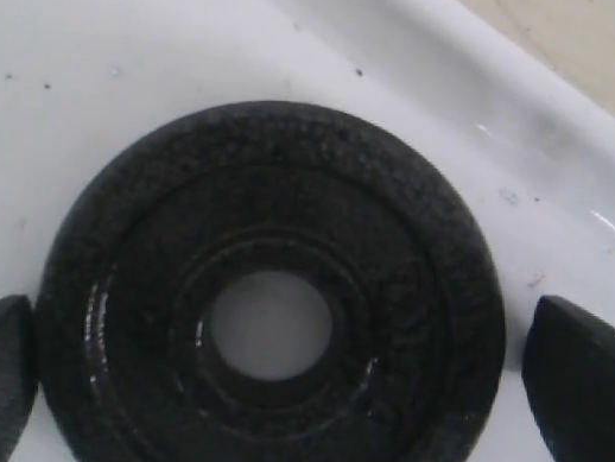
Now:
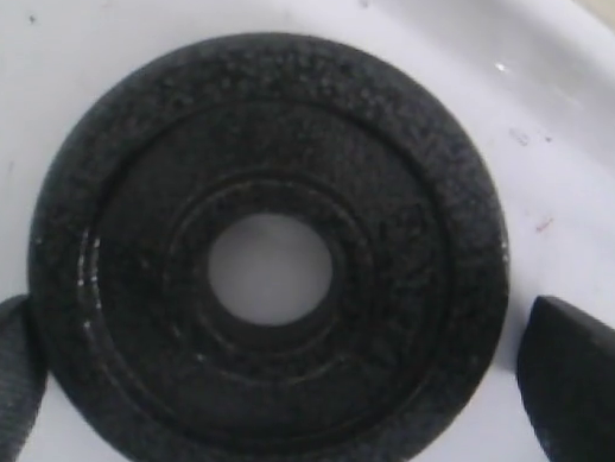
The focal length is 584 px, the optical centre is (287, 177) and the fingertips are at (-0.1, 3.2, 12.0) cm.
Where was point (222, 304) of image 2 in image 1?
[225, 360]
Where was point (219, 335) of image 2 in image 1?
[221, 390]
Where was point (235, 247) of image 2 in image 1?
[238, 305]
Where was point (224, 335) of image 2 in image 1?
[227, 390]
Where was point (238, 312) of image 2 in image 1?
[240, 368]
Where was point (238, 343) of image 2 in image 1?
[239, 399]
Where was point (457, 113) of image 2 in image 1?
[449, 177]
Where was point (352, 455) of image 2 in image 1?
out of view
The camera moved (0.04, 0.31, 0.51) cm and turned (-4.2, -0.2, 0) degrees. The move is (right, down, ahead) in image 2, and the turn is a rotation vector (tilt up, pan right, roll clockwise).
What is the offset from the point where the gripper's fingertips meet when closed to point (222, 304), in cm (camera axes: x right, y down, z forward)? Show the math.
In image 1: (225, 360)
Lens distortion: small, but there's too little parallax to triangulate reliably
Depth by eye ≈ 10.3 cm
Right of the camera = (x - centre x) × depth / focal length = (222 - 287) × 10.3 / 584 = -1.1 cm
Down from the camera = (y - centre y) × depth / focal length = (304 - 177) × 10.3 / 584 = 2.2 cm
From the fingertips = (right, down, depth) - fingertips = (-1.1, 2.2, 10.3) - (-0.1, 3.2, 12.0) = (-1.0, -1.0, -1.7) cm
Between the fingers? maybe
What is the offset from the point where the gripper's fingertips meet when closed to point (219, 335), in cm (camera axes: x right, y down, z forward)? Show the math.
In image 1: (221, 390)
Lens distortion: small
Corrected for the turn = (221, 390) rotated by (4.2, 0.2, 0) degrees = (225, 343)
Parallax in y = 343 - 335 = 8 px, too small to triangulate
Depth by eye ≈ 10.1 cm
Right of the camera = (x - centre x) × depth / focal length = (219 - 287) × 10.1 / 584 = -1.2 cm
Down from the camera = (y - centre y) × depth / focal length = (335 - 177) × 10.1 / 584 = 2.7 cm
From the fingertips = (right, down, depth) - fingertips = (-1.2, 2.7, 10.1) - (-0.1, 3.2, 12.0) = (-1.1, -0.5, -1.9) cm
Between the fingers? maybe
